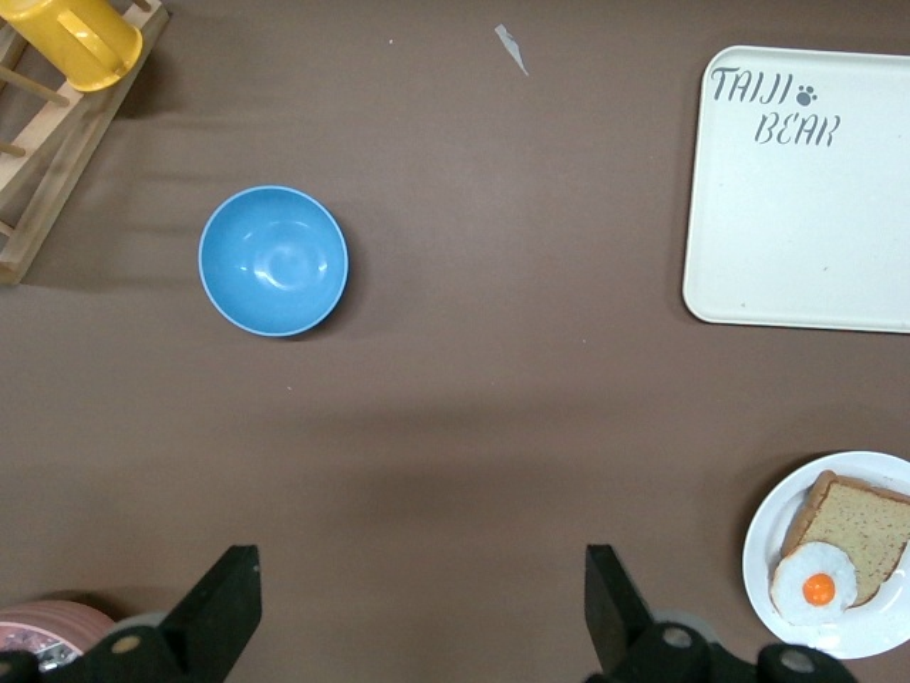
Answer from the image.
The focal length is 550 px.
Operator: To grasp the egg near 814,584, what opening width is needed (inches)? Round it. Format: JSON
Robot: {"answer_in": 3}
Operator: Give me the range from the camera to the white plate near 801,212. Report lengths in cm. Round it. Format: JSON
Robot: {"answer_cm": 55}
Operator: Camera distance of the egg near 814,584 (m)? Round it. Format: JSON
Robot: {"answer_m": 0.55}
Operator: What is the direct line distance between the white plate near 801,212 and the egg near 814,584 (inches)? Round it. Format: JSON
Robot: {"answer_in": 15}
